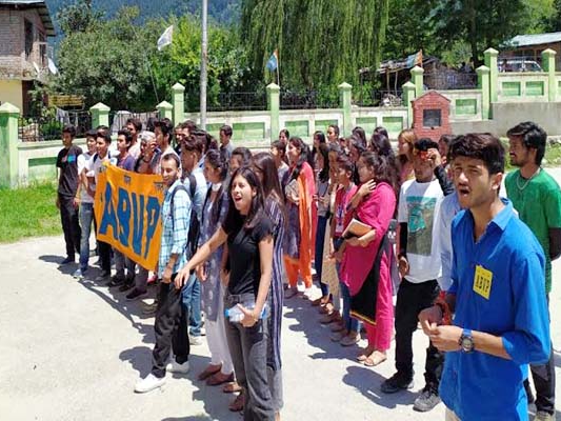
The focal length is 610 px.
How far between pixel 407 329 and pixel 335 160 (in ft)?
6.24

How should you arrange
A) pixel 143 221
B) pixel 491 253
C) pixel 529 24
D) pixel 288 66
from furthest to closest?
pixel 529 24 → pixel 288 66 → pixel 143 221 → pixel 491 253

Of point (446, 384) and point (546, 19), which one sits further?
point (546, 19)

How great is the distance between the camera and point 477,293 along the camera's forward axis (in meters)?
2.40

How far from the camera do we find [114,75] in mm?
27680

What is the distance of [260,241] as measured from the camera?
355 cm

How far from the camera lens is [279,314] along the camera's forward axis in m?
3.72

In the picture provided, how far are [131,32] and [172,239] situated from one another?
39606mm

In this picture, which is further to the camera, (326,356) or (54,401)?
(326,356)

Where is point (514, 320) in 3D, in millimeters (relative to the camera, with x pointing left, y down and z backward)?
(-863, 406, -2276)

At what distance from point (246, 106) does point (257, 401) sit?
2147 centimetres

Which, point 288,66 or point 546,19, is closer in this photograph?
point 288,66

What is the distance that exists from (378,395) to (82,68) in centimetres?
2594

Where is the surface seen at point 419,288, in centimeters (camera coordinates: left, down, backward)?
(-100, 56, -441)

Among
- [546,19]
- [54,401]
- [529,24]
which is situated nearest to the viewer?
[54,401]

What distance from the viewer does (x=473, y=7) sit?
29.5 meters

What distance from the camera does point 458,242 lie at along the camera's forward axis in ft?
8.49

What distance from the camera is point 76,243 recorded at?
26.8 feet

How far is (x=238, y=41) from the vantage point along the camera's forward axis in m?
27.4

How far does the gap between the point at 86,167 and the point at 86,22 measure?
52114 mm

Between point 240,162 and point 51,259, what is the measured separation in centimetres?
522

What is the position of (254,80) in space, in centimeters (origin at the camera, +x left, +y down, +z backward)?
(118, -582, -2749)

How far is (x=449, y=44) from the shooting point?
32.9 meters
